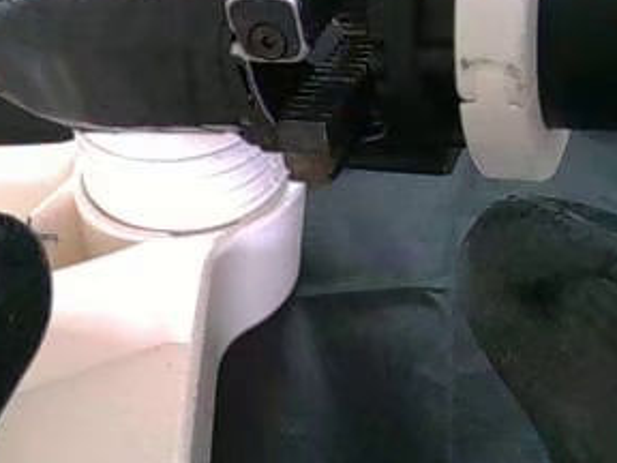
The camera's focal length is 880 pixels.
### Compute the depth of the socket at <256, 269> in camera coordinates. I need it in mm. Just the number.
231

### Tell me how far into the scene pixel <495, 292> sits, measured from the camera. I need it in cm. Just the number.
9.6

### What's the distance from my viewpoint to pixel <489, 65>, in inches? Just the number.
5.0

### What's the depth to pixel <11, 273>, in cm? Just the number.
8.6

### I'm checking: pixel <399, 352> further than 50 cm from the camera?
Nope.

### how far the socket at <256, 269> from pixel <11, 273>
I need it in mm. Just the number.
146

